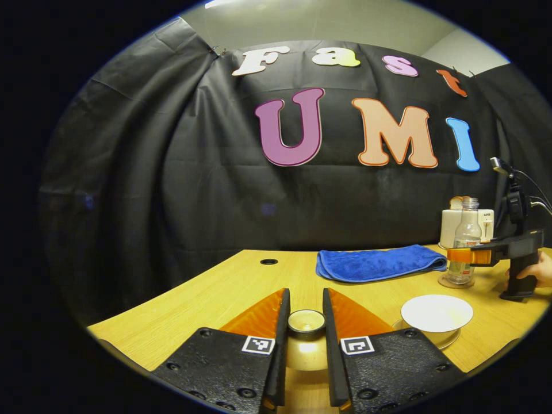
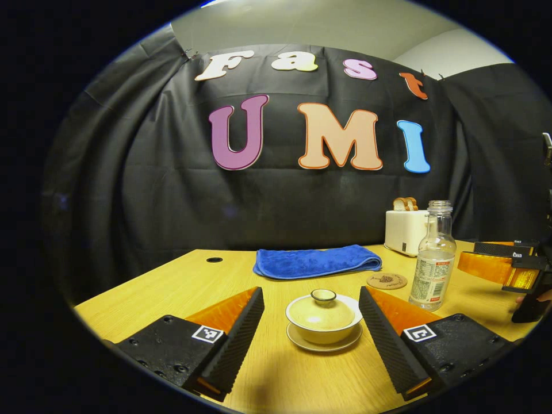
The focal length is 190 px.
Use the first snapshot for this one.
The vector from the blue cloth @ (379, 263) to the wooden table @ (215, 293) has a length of 36.7 cm.
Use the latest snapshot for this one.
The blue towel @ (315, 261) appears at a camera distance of 44.8 cm.
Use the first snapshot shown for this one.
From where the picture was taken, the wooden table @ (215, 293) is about 29.4 cm away.
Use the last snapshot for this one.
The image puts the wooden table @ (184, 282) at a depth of 35.2 cm.
